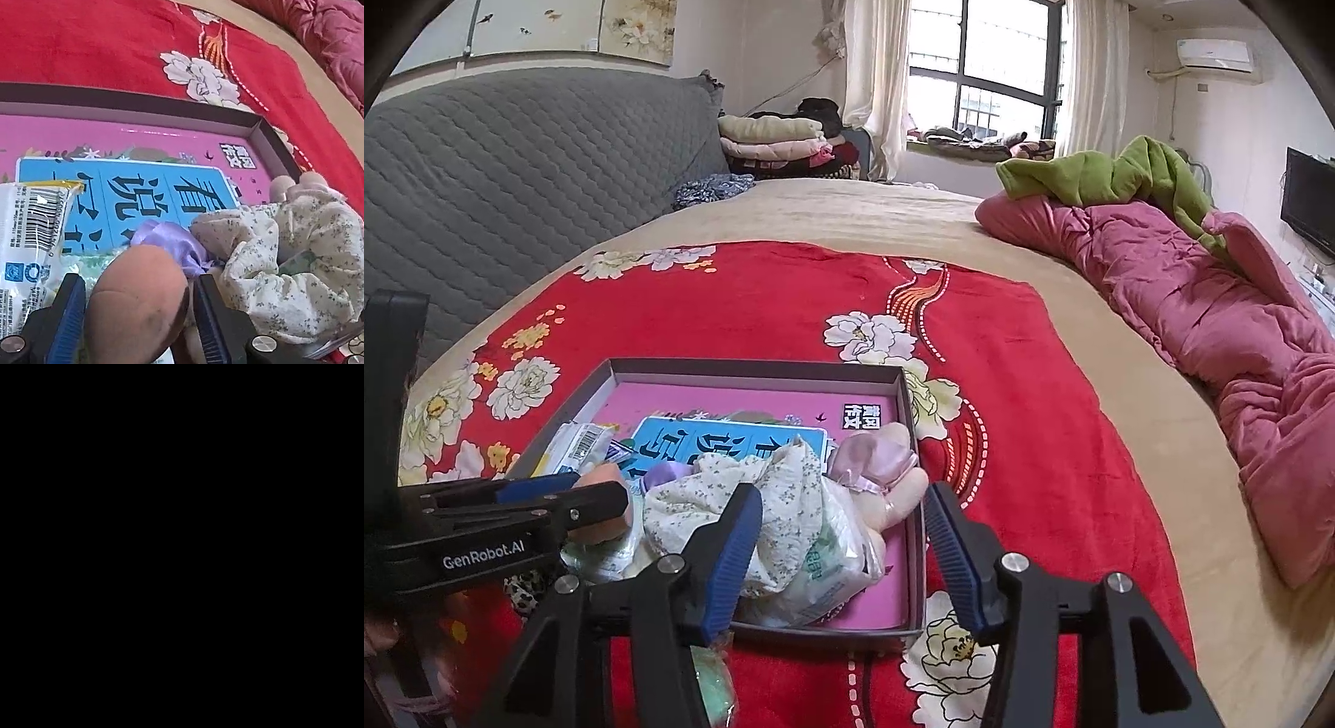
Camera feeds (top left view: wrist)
What is the direct line distance between pixel (152, 264) and the egg-shaped brown sponge seen at (134, 311) in meters? roughly 0.019 metres
If I drew a straight line from pixel (33, 264) to pixel (16, 231), how long would it be in meters? roughly 0.017 metres
With the egg-shaped brown sponge seen at (134, 311) as zero, what's the depth of pixel (16, 231) in meters? roughly 0.020 metres
